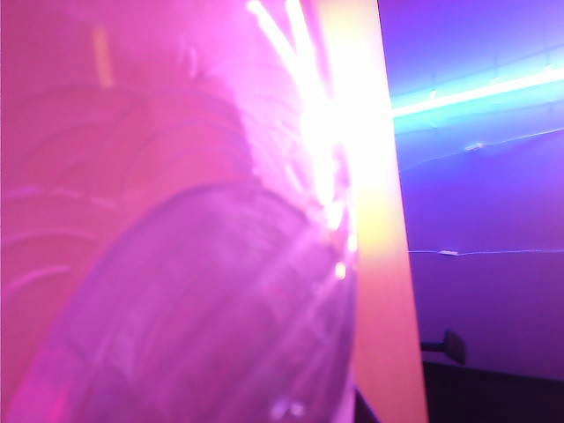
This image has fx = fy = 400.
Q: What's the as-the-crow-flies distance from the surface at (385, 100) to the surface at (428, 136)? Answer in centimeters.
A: approximately 124.8cm
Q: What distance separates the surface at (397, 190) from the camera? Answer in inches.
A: approximately 22.4in
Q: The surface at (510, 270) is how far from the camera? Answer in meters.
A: approximately 1.577m
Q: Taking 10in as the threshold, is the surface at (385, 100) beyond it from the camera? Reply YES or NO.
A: YES
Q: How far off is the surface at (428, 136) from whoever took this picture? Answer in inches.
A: approximately 67.5in
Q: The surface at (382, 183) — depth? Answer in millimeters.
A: approximately 522mm
